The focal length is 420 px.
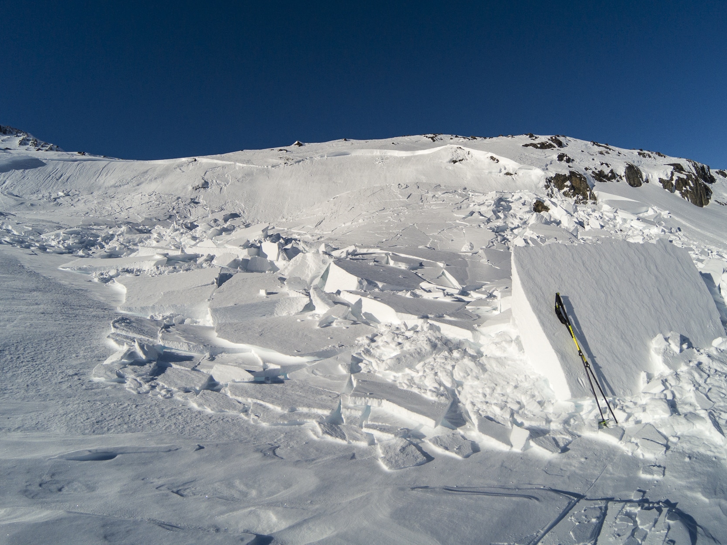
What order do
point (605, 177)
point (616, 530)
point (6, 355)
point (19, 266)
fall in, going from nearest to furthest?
1. point (616, 530)
2. point (6, 355)
3. point (19, 266)
4. point (605, 177)

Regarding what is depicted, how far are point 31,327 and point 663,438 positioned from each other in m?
5.70

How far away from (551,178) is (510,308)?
40.2 feet

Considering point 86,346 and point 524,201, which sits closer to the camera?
point 86,346

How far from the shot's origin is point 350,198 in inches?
573

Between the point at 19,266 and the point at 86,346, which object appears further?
the point at 19,266

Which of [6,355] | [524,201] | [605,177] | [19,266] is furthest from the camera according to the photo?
[605,177]

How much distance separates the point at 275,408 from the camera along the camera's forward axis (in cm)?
329

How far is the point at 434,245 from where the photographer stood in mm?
9098

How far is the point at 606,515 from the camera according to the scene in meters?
2.15

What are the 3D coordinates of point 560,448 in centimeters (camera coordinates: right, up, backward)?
(129, -115, -273)

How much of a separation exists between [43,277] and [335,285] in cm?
445

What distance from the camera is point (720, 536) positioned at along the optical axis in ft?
6.56

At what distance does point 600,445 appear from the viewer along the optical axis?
2750mm

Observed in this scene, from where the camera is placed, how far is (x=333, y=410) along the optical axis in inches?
127

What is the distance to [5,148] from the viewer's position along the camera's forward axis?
70.0 ft

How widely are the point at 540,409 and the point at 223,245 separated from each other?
6994 mm

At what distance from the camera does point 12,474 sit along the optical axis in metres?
2.38

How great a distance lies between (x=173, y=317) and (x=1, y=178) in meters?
16.6

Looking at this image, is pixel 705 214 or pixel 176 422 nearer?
pixel 176 422

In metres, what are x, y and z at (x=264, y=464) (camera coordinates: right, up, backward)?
(-0.61, -1.20, -2.66)

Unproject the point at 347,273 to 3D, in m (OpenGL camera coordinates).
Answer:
(-0.20, -0.01, -5.72)

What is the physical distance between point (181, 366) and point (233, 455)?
152cm
